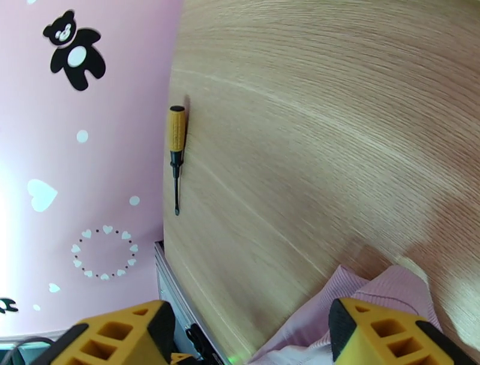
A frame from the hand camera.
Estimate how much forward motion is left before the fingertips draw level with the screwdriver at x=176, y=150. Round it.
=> 0.23 meters ahead.
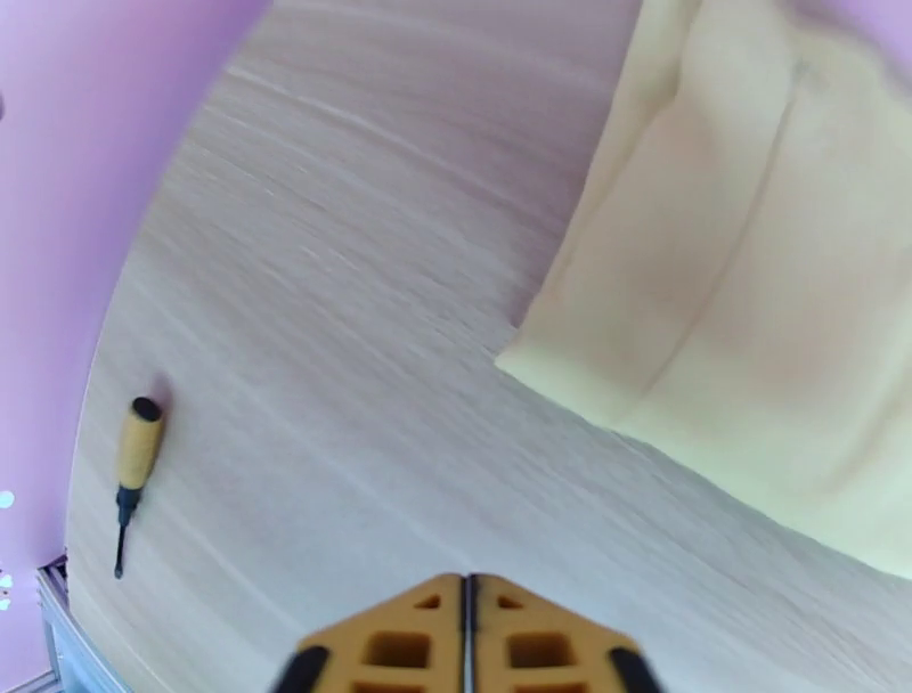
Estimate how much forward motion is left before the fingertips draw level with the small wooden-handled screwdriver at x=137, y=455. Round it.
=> 0.10 meters ahead.
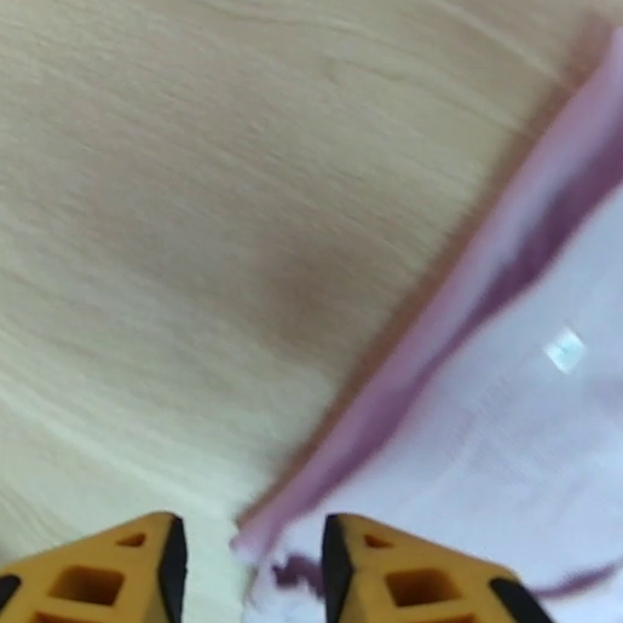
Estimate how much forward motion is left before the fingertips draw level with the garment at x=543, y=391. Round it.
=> 0.05 meters ahead.
